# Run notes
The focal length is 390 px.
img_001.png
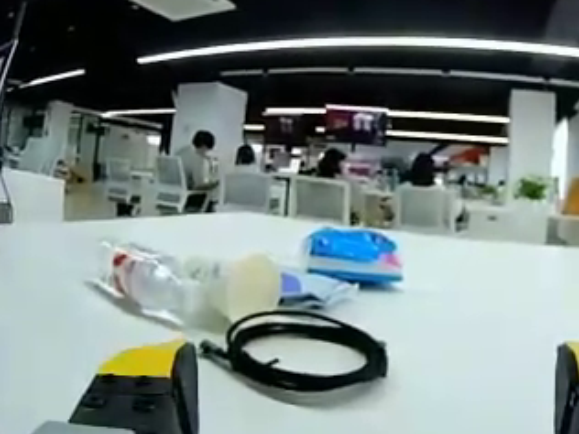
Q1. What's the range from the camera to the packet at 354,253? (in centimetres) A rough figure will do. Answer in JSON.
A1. {"value_cm": 54}

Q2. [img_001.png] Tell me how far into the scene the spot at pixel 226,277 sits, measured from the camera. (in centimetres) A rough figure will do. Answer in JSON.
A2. {"value_cm": 36}

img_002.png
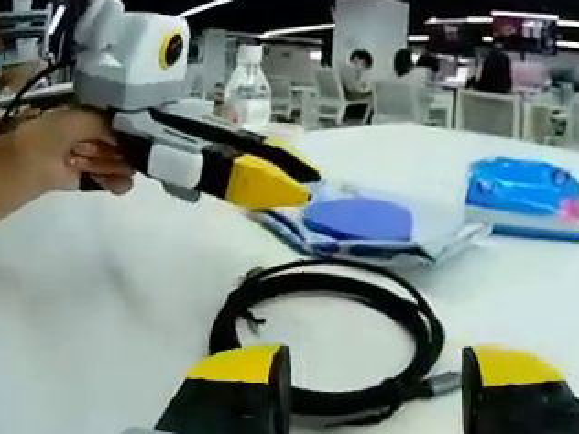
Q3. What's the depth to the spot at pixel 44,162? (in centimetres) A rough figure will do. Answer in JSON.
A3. {"value_cm": 24}

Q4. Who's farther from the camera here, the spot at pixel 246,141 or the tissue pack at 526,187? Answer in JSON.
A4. {"value": "tissue pack at 526,187"}

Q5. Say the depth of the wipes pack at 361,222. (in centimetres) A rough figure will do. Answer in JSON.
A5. {"value_cm": 35}

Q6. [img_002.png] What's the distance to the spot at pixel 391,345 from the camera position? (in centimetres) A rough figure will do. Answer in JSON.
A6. {"value_cm": 21}

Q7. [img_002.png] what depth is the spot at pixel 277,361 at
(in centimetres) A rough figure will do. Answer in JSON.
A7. {"value_cm": 10}

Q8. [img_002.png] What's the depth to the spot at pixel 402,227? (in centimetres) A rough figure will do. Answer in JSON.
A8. {"value_cm": 34}

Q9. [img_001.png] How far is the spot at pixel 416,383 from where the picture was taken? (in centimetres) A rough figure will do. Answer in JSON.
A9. {"value_cm": 26}

